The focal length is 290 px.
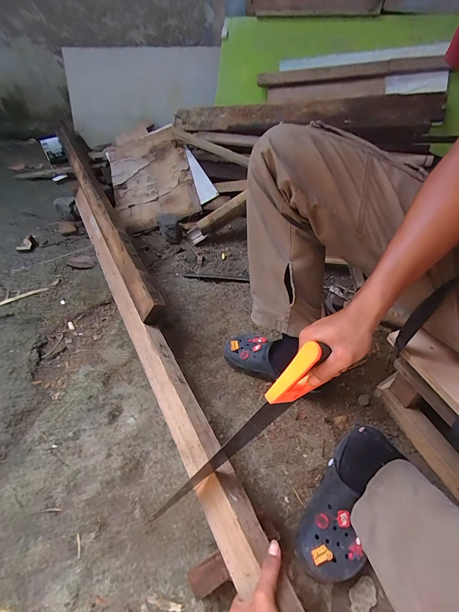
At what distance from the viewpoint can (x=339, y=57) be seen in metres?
1.129

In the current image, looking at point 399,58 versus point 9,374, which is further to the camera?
point 399,58

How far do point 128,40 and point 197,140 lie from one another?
552 millimetres

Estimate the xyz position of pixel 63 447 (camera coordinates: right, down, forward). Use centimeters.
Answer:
(-35.1, 30.0, 62.4)

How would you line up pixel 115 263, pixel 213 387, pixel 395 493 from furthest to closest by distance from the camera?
pixel 115 263 > pixel 213 387 > pixel 395 493

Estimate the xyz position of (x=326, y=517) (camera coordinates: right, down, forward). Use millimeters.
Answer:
(159, 348, 483)

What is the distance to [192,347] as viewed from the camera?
2.551 feet

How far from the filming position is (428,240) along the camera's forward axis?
35.7 cm

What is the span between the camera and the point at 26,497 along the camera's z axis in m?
0.567

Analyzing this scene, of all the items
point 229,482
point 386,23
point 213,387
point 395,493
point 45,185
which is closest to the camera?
point 395,493

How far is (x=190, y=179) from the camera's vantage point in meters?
1.210

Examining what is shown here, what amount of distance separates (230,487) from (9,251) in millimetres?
1152

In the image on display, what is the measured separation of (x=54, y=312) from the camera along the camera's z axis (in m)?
0.895

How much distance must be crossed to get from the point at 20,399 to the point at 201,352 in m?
0.447

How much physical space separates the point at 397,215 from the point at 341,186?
0.300 ft

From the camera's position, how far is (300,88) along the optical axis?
45.42 inches

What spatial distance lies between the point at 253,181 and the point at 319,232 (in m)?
0.139

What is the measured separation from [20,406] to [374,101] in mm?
1518

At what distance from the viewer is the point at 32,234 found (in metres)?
1.164

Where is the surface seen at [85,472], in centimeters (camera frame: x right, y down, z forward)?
(-28.9, 33.3, 59.0)

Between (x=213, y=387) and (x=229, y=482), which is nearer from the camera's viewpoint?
(x=229, y=482)

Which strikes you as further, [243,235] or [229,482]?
[243,235]

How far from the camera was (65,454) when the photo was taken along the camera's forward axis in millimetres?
614
